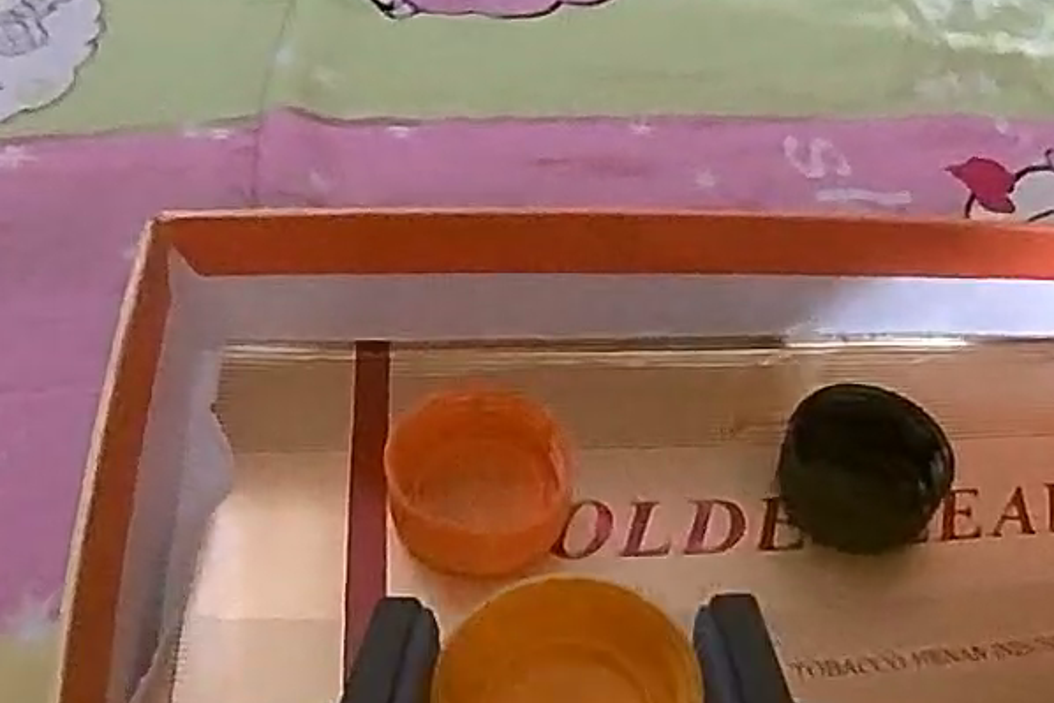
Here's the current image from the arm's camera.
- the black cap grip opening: 3.0 cm
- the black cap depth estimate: 18.0 cm
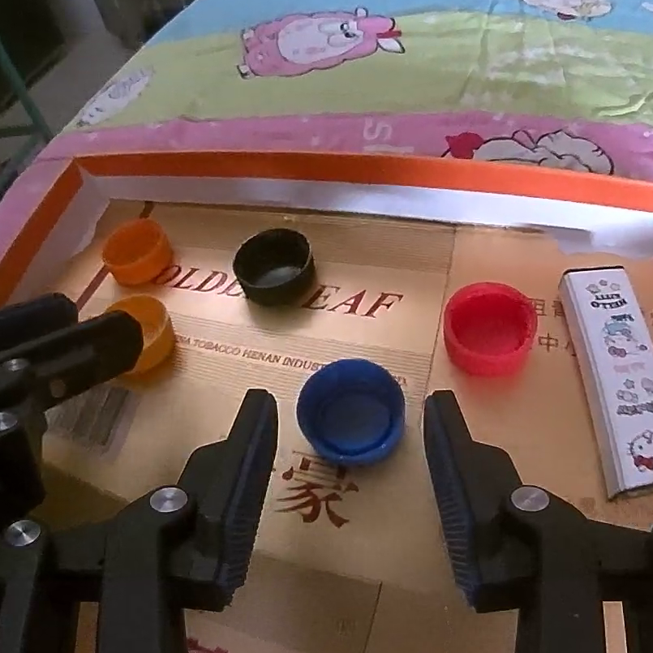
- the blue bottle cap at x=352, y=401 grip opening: 3.0 cm
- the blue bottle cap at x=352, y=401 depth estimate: 14.4 cm
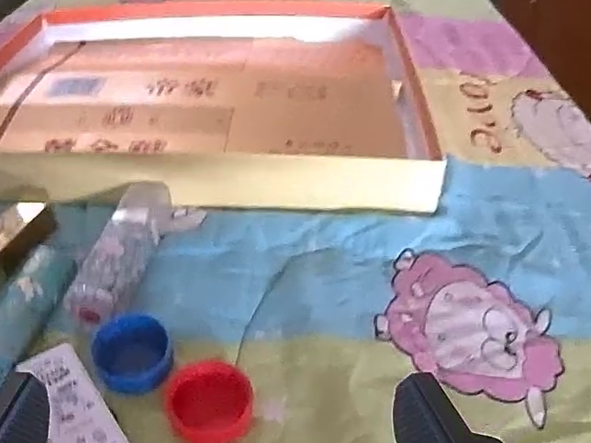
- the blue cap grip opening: 3.1 cm
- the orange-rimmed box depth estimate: 34.6 cm
